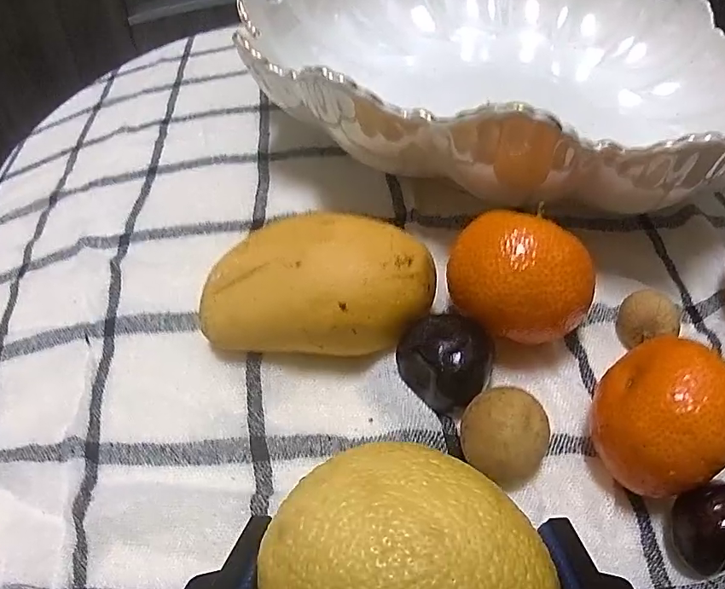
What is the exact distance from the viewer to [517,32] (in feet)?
1.07

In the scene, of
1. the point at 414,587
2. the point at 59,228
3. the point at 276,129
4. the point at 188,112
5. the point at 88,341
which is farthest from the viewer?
the point at 188,112

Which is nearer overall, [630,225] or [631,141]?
[630,225]

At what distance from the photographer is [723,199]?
224 millimetres

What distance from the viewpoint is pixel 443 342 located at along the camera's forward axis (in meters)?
0.15

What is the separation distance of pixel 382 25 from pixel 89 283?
0.773 ft

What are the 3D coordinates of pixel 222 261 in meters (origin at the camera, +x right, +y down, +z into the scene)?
(-0.047, -0.012, 0.172)

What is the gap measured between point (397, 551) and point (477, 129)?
12.1 centimetres

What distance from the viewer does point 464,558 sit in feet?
0.24

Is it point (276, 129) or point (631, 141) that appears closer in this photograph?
point (631, 141)

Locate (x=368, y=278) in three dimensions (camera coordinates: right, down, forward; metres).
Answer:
(0.002, -0.005, 0.154)

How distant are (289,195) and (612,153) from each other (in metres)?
0.14

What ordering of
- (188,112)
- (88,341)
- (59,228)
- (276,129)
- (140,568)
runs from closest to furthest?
1. (140,568)
2. (88,341)
3. (59,228)
4. (276,129)
5. (188,112)

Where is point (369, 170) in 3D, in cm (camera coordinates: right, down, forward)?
(0.3, -5.8, 24.1)

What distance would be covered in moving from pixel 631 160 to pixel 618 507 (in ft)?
0.35

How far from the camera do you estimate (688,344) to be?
0.406 feet

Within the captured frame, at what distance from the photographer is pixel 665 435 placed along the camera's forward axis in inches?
4.39

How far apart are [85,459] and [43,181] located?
19.9 cm

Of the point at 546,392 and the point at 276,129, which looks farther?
the point at 276,129

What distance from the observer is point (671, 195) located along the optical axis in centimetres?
16.6

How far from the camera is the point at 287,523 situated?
8.5cm

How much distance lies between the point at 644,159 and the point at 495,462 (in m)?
0.10

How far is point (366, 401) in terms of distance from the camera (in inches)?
6.38
